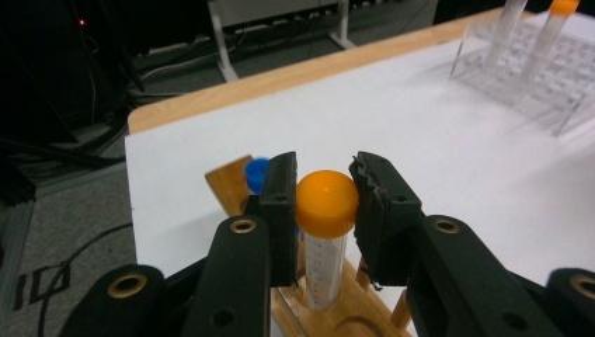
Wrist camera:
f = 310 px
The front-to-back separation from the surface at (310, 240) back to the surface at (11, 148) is 95.8 centimetres.
